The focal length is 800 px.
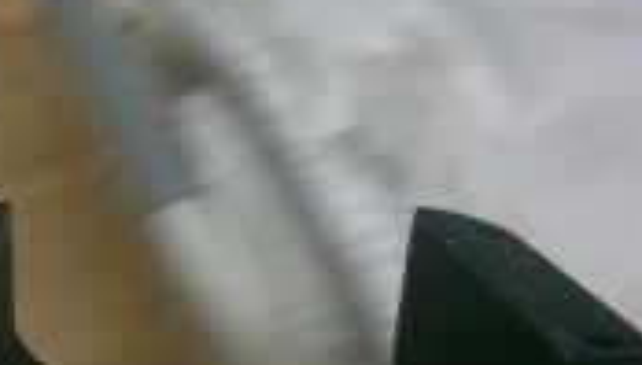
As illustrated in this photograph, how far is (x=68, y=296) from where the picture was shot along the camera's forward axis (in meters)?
0.218

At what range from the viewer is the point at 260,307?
0.130 metres

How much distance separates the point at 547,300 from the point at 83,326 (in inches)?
6.13

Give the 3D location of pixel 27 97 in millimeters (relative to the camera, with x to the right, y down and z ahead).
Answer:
(-104, -31, 274)

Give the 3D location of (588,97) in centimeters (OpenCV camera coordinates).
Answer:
(6.4, -2.0, 22.0)

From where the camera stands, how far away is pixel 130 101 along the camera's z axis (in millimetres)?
157

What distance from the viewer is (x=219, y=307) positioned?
0.420 feet

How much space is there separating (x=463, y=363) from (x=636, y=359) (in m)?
0.020

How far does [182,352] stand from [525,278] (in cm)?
14.0

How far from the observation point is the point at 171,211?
0.456ft

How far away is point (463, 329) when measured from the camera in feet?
0.308

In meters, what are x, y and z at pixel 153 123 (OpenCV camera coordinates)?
(-0.033, -0.012, 0.153)

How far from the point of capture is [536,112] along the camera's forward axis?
216 millimetres

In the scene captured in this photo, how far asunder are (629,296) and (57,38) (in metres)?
0.138

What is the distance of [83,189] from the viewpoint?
0.812 feet

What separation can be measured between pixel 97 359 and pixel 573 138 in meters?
0.132

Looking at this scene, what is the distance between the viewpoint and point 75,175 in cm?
25.1
